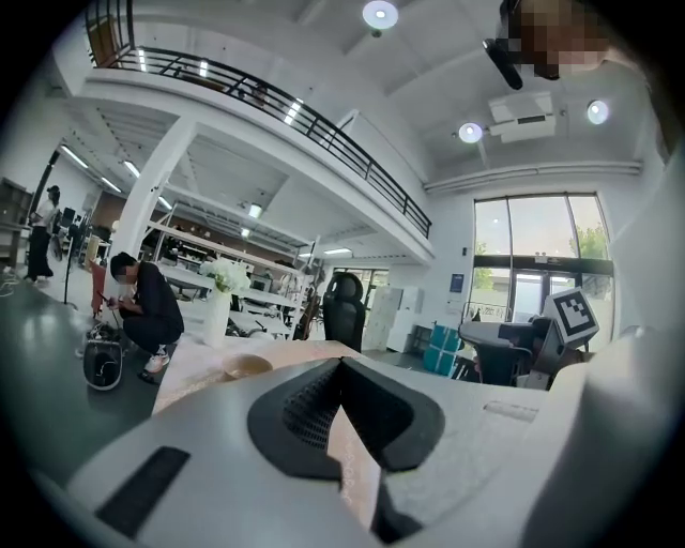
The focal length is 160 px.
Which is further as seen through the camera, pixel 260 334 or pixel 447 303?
pixel 447 303

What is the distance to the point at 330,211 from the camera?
10.056ft

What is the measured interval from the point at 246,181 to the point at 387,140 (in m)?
3.29

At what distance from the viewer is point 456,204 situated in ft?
12.14

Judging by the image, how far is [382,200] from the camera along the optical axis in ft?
8.24

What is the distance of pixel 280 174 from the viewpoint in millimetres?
2233

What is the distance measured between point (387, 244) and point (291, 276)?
104.07 inches

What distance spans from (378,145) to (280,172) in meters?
2.39

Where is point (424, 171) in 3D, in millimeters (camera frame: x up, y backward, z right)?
(3026, -3907, 2438)

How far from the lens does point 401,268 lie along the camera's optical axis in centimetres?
452.8

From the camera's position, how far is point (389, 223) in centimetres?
274.8

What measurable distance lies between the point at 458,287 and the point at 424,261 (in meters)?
1.02

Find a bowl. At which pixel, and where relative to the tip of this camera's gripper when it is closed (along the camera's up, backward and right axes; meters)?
[244, 367], offset (-0.171, -0.221, -0.241)

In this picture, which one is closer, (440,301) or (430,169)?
(440,301)

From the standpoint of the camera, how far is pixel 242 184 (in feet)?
8.54

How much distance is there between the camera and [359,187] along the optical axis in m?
2.23

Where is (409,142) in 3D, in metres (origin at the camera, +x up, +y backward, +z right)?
(3.582, -3.427, 1.858)

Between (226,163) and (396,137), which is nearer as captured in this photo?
(226,163)
